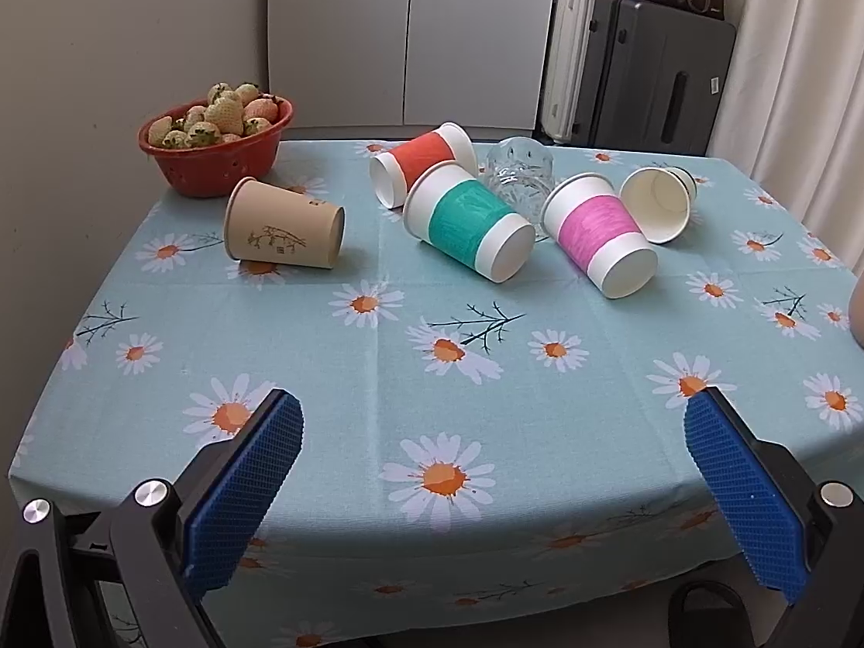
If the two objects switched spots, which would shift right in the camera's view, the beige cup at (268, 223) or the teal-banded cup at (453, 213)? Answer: The beige cup
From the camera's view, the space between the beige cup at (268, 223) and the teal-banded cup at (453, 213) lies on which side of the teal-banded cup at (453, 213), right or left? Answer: Left
